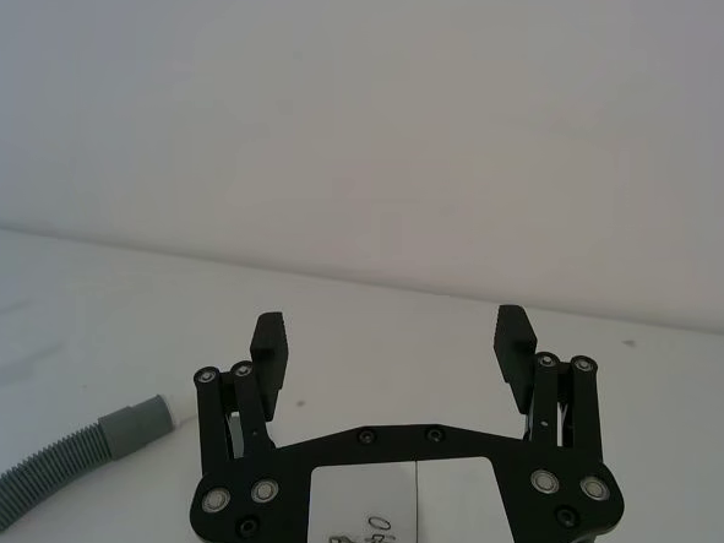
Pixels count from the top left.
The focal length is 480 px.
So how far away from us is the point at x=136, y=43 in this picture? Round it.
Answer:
about 44 cm
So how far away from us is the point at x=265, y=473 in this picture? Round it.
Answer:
about 11 cm
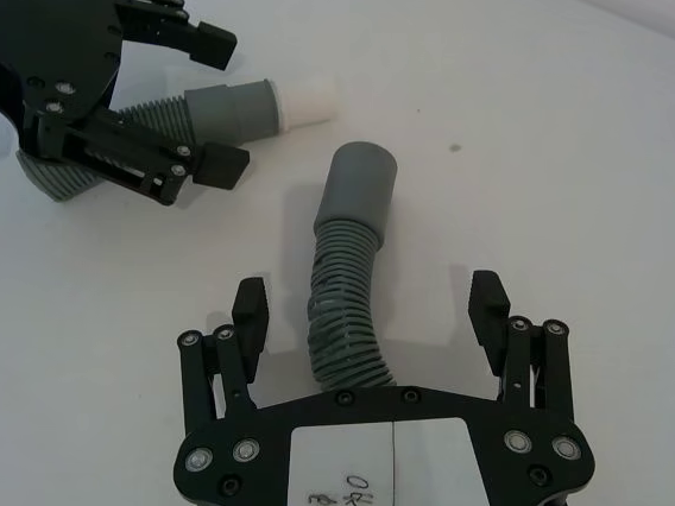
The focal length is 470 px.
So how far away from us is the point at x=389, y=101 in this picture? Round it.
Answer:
about 25 cm
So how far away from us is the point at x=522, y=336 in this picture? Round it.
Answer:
about 15 cm
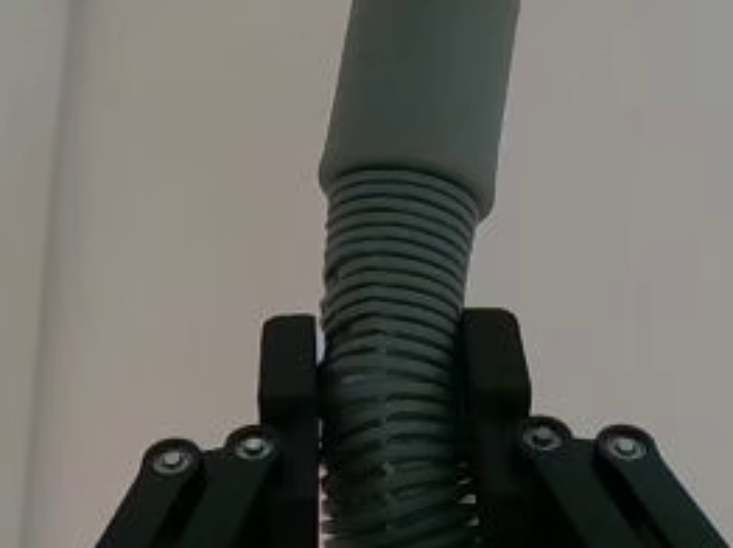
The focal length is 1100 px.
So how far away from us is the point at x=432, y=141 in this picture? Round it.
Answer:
about 17 cm
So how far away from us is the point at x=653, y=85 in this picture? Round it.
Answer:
about 41 cm
